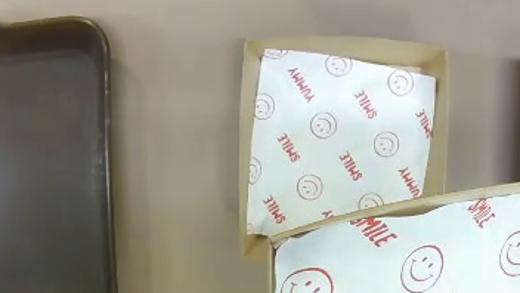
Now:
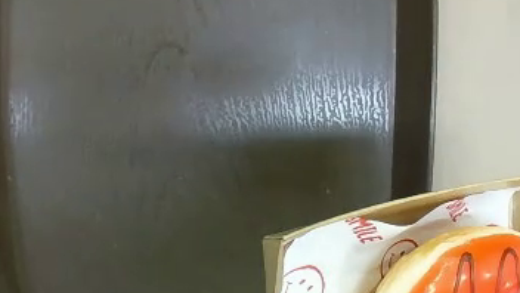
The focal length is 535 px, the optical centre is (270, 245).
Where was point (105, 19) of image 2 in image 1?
out of view
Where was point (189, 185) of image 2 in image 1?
out of view
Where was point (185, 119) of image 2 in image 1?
out of view
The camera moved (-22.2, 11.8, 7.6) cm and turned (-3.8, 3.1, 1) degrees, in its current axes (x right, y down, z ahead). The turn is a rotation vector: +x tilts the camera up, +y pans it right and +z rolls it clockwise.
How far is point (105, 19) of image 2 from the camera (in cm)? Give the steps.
Same point in image 1: out of view, so can't triangulate
Depth ≈ 29.7 cm
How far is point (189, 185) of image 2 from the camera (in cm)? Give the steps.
Same point in image 1: out of view, so can't triangulate
Depth ≈ 32.7 cm
